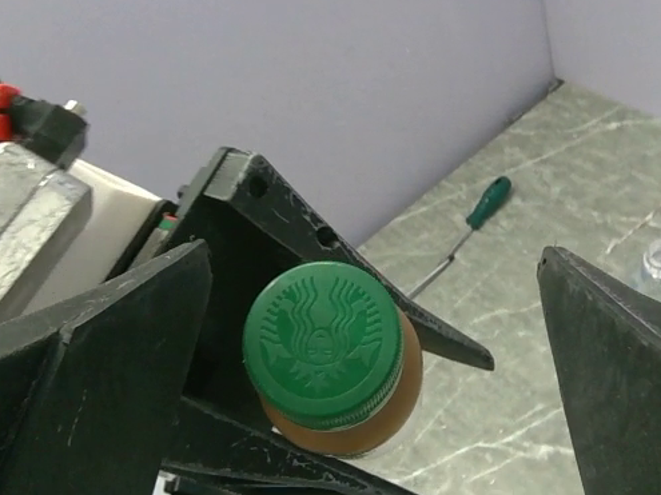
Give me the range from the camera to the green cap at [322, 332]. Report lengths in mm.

140

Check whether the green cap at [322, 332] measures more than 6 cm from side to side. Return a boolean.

False

